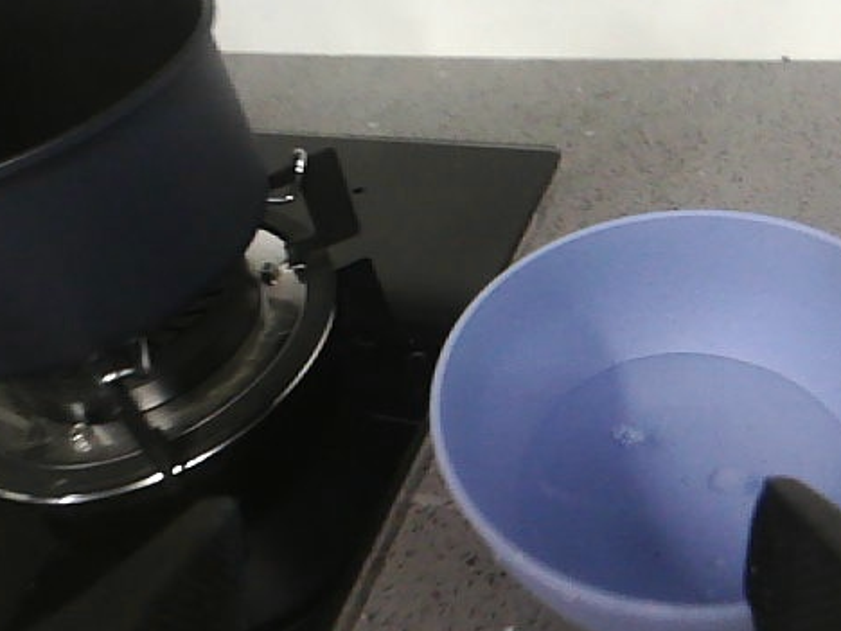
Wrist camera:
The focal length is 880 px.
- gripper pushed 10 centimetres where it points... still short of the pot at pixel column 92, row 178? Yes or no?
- yes
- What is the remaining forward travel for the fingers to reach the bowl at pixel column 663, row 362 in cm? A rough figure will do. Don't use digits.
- twenty centimetres
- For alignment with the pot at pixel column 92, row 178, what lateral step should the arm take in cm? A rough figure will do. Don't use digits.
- left twelve centimetres
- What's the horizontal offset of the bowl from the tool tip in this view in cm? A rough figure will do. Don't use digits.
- right six centimetres
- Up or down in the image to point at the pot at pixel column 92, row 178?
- up
